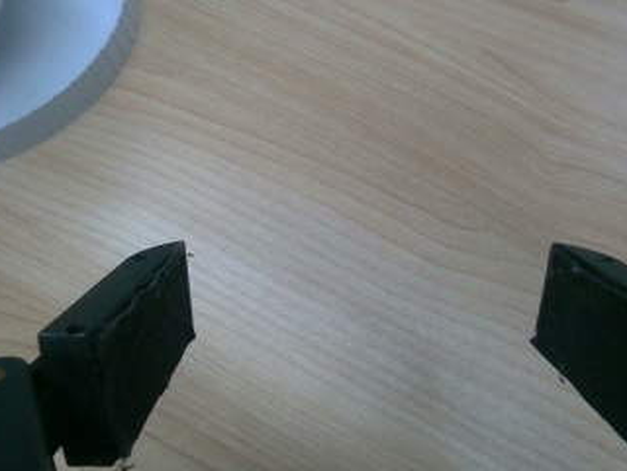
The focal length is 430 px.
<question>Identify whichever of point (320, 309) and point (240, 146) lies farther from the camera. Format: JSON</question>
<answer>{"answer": "point (240, 146)"}</answer>
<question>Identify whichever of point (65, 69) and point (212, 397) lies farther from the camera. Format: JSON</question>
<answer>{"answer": "point (65, 69)"}</answer>
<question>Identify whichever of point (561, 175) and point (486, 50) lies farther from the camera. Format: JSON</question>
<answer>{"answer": "point (486, 50)"}</answer>
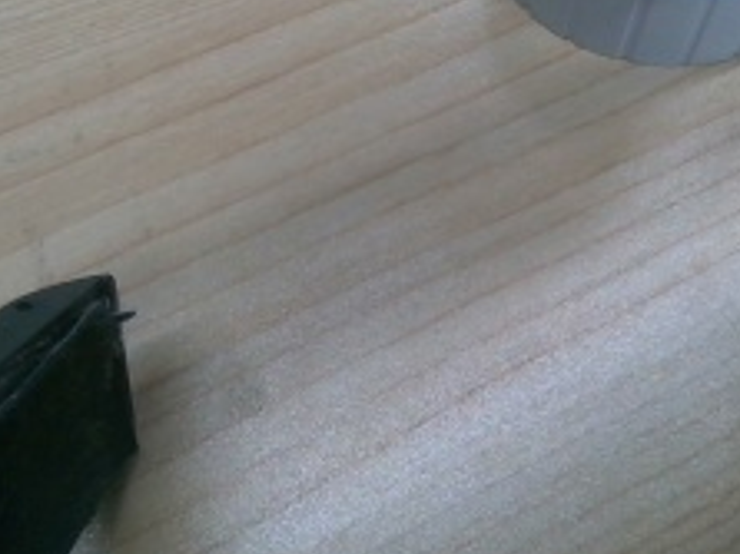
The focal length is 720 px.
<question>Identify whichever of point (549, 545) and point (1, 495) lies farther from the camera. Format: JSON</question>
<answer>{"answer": "point (549, 545)"}</answer>
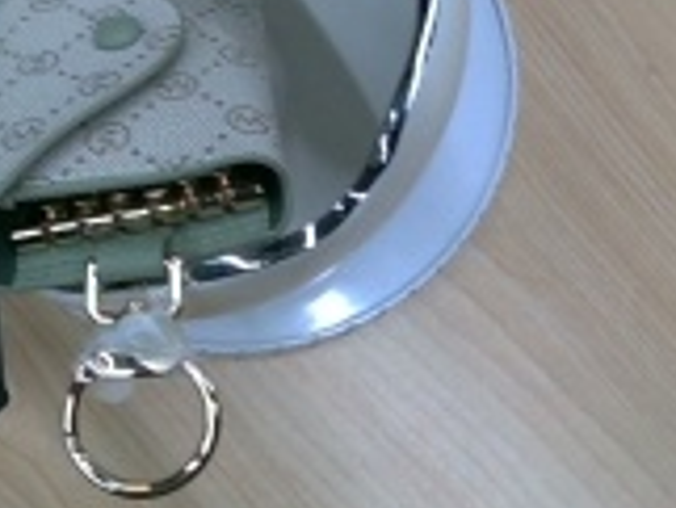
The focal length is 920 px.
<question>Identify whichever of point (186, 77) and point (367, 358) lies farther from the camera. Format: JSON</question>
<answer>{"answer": "point (367, 358)"}</answer>
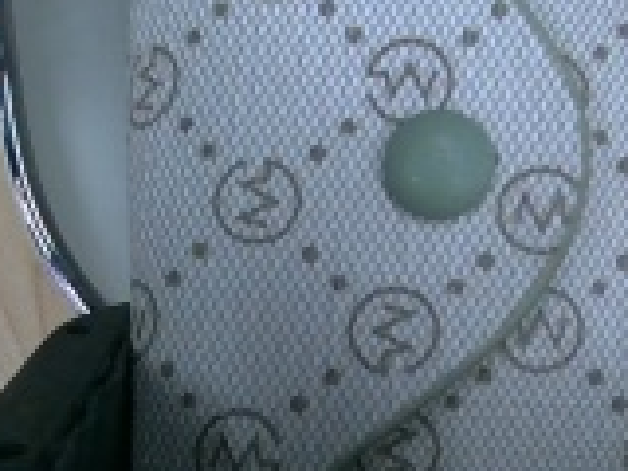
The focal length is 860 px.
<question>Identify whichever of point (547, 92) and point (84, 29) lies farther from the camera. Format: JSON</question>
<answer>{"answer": "point (84, 29)"}</answer>
